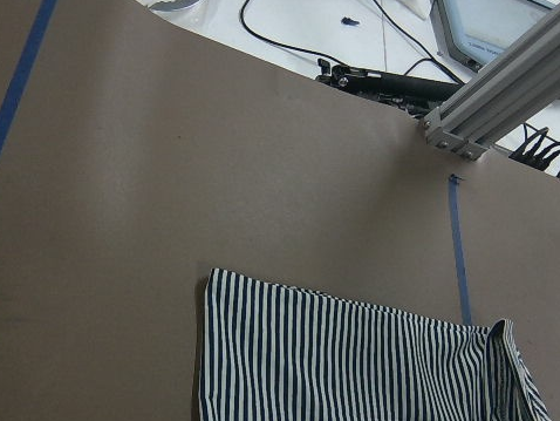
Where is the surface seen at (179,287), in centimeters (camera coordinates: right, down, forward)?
(-6.9, 5.4, 37.4)

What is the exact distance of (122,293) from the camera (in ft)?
1.16

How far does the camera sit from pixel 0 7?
0.41 metres

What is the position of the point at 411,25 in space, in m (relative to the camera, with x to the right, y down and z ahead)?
(0.201, -0.283, 0.847)

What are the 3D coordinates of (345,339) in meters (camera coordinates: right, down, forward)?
(0.049, 0.098, 0.414)

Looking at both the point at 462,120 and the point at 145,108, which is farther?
the point at 462,120

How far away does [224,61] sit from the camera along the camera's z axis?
0.49m

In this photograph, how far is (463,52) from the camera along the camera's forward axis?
83.7 cm

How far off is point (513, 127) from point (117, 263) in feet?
1.27

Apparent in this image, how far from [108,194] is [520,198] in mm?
437

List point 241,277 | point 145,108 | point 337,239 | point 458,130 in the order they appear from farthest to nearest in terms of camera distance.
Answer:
point 458,130 > point 337,239 > point 145,108 > point 241,277

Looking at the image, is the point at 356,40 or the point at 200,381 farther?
the point at 356,40

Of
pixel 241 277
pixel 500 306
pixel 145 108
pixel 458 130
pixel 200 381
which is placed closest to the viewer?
pixel 200 381

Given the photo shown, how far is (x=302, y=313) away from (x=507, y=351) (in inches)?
7.90

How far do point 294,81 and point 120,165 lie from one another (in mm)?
199

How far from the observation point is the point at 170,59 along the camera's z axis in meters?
0.46

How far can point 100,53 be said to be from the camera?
43.1 centimetres

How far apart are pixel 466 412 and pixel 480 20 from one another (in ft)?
2.23

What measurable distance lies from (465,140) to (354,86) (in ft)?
0.49

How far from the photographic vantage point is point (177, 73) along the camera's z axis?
45.7cm

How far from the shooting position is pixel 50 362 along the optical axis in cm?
31.6

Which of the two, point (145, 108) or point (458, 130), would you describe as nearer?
point (145, 108)

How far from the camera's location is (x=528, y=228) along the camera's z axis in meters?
0.58
